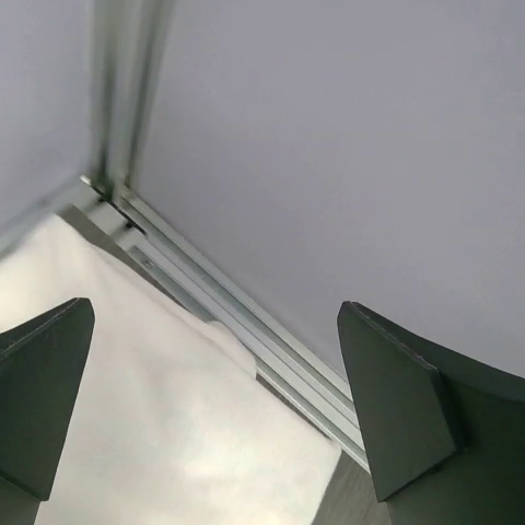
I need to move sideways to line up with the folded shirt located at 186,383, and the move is 2.0 cm to the left.
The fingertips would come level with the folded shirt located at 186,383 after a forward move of 3.8 cm.
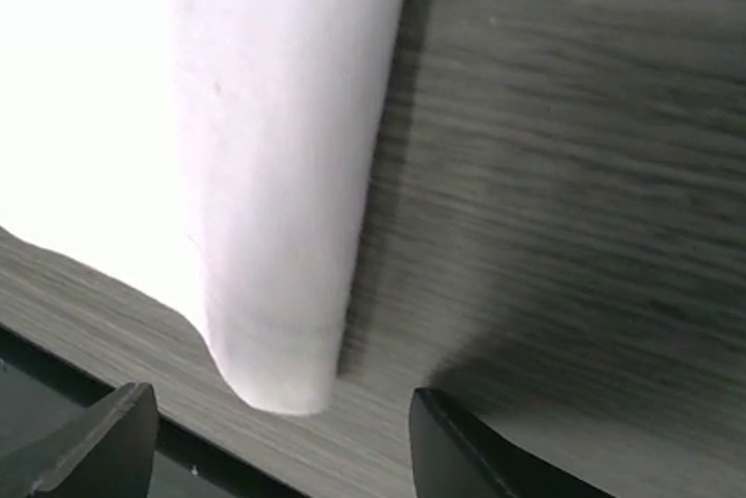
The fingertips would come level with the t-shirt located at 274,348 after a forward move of 1.6 cm.
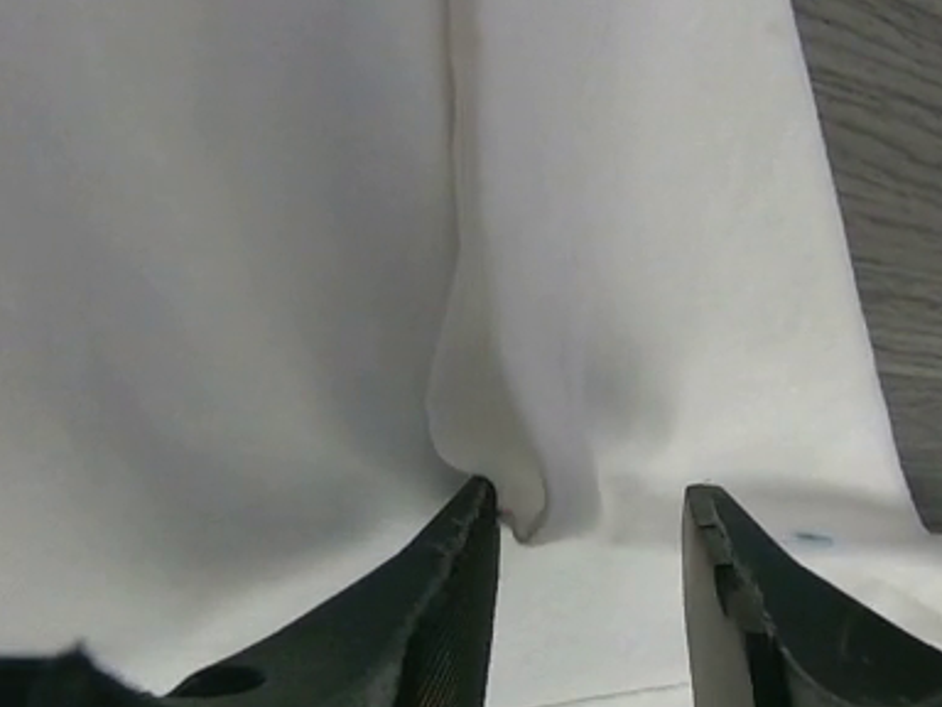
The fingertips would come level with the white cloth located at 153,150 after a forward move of 1.0 cm.
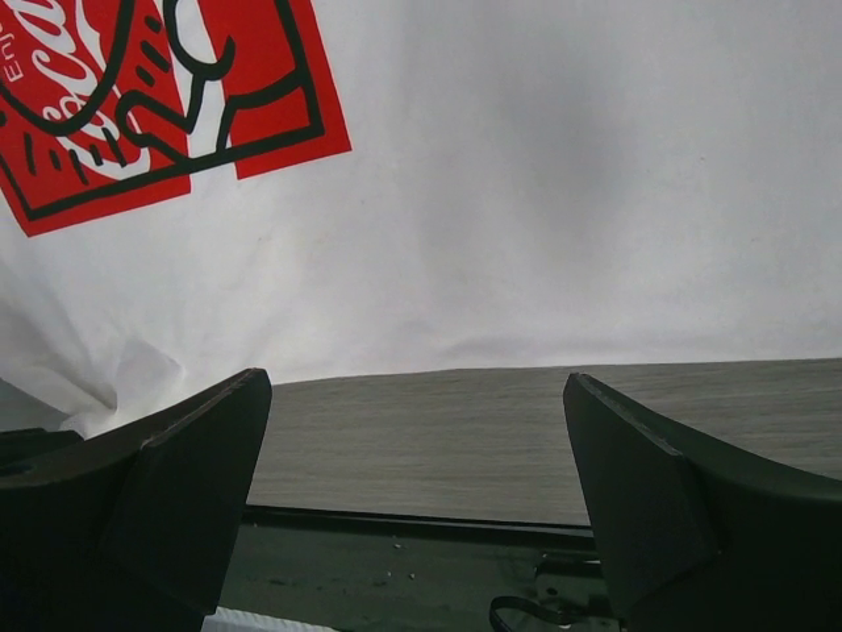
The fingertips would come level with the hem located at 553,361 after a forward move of 5.9 cm.
